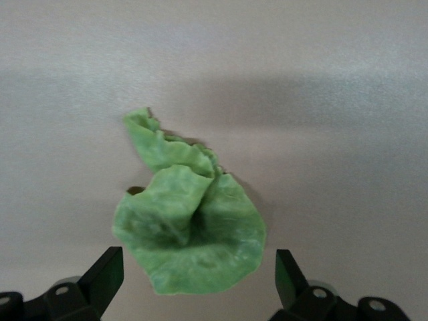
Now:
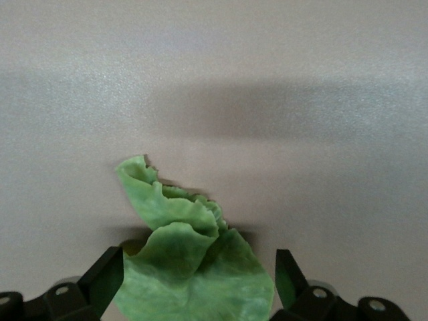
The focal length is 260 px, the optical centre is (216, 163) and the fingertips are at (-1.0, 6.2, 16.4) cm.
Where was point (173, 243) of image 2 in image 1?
[174, 183]
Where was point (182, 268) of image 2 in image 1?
[183, 207]
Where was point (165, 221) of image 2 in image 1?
[167, 165]
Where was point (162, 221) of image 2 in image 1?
[164, 165]
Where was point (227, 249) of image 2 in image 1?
[223, 191]
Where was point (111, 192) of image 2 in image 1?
[118, 142]
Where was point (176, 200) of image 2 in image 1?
[176, 143]
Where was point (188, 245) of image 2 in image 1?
[188, 185]
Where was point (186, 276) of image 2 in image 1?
[187, 214]
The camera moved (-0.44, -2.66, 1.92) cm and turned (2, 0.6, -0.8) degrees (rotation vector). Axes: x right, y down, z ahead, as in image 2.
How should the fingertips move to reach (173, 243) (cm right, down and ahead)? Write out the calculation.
Same point in image 1: (174, 183)
Lens distortion: small
Corrected for the turn = (174, 183) rotated by (-2, -0.6, 0.8) degrees = (171, 192)
Shift in y = 192 − 243 = -51 px
Pixels from centre = 192 − 163 = 29 px
Depth = (focal length × move down − pixels from centre × move ahead) ÷ shift = (260 × (-2.66) − 29 × 1.92) ÷ (-51) = (-691.6 − 55.68) ÷ (-51) = -747.28 ÷ (-51) = 14.7 cm
Right of the camera = (x − centre x) × depth ÷ focal length = (173 − 216) × 14.7 ÷ 260 = -2.4 cm
Down from the camera = (y − centre y) × depth ÷ focal length = (243 − 163) × 14.7 ÷ 260 = 4.5 cm
From the fingertips = (right, down, depth) − fingertips = (-2.4, 4.5, 14.7) − (-1.0, 6.2, 16.4) = (-1.4, -1.7, -1.7) cm
Between the fingers? no
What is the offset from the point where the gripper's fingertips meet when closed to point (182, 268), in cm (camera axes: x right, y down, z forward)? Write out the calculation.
Same point in image 1: (183, 207)
Lens distortion: small
Corrected for the turn = (183, 207) rotated by (-2, -0.6, 0.8) degrees = (179, 216)
Shift in y = 216 − 268 = -52 px
Pixels from centre = 216 − 163 = 53 px
Depth = (focal length × move down − pixels from centre × move ahead) ÷ shift = (260 × (-2.66) − 53 × 1.92) ÷ (-52) = (-691.6 − 101.76) ÷ (-52) = -793.36 ÷ (-52) = 15.3 cm
Right of the camera = (x − centre x) × depth ÷ focal length = (182 − 216) × 15.3 ÷ 260 = -2.0 cm
Down from the camera = (y − centre y) × depth ÷ focal length = (268 − 163) × 15.3 ÷ 260 = 6.2 cm
From the fingertips = (right, down, depth) − fingertips = (-2.0, 6.2, 15.3) − (-1.0, 6.2, 16.4) = (-1.0, 0.0, -1.1) cm
Between the fingers? yes
